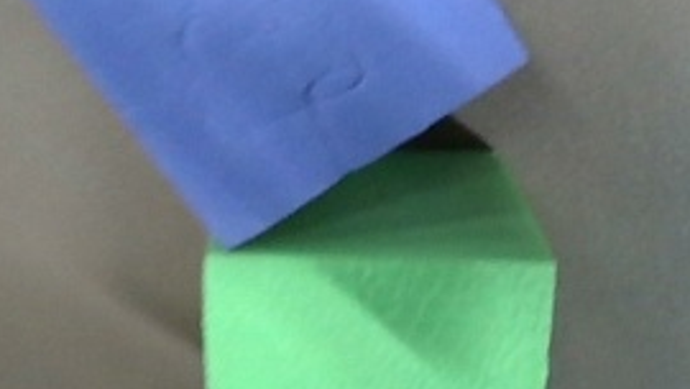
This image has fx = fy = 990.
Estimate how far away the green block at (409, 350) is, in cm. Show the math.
Physical size ≈ 6.1 cm
Endpoints: (203, 350), (548, 350)
Size in the image = 548 - 203 = 345 px
Depth = focal length · physical size / size in the image = 990 · 6.1 / 345 = 17.5 cm
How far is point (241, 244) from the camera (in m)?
0.17
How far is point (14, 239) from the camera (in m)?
0.23
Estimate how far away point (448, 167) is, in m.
0.22
